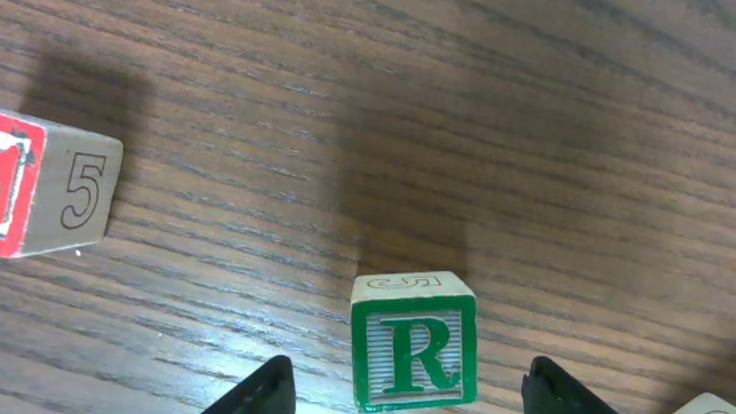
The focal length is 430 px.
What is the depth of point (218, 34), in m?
0.122
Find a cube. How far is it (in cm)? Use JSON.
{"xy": [414, 335], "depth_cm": 10.1}
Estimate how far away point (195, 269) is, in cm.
12.6
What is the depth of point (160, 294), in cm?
12.6
